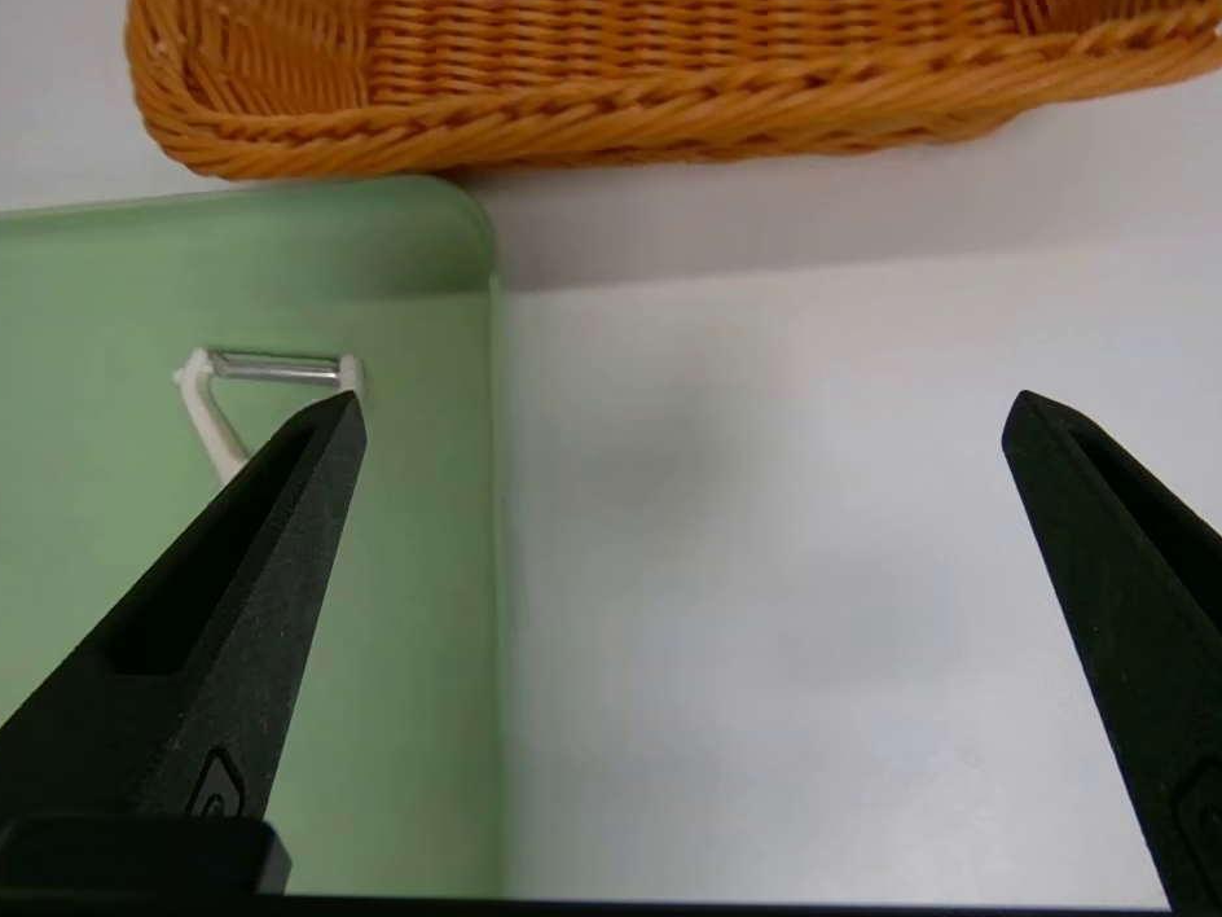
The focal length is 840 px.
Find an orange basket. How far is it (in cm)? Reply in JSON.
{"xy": [306, 79], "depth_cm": 27.7}
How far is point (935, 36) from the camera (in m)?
0.278
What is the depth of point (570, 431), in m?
0.288
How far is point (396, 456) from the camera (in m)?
0.292
